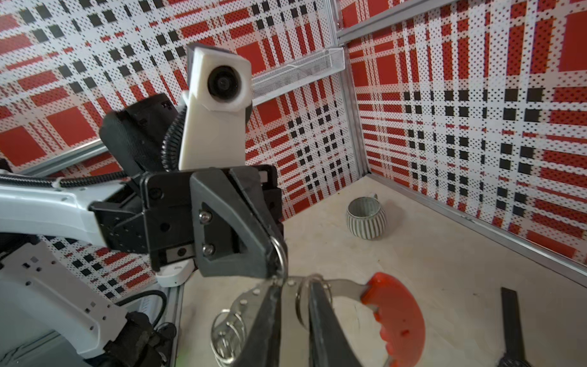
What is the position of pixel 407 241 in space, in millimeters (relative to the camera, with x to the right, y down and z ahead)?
(280, 133, 531)

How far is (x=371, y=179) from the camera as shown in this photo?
80.3 centimetres

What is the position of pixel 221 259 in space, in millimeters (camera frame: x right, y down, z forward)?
(-46, 45, 137)

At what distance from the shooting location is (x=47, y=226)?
0.832ft

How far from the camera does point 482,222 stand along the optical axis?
528mm

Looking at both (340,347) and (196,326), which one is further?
(196,326)

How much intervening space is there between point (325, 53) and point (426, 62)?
28.5 cm

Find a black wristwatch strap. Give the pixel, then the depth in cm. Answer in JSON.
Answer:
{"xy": [511, 323], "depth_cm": 34.3}

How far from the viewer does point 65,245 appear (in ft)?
1.939

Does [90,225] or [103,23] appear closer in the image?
[90,225]

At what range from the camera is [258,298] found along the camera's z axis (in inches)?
4.25

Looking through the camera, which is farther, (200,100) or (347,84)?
(347,84)

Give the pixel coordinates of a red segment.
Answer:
[396, 316]

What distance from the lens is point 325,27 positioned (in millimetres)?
665

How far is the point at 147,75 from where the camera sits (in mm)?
541

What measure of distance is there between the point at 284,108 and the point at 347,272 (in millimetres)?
495

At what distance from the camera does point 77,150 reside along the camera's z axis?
0.525m

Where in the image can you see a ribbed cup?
(365, 217)

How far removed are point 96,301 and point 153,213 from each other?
0.374 meters

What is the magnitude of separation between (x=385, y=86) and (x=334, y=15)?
259 mm
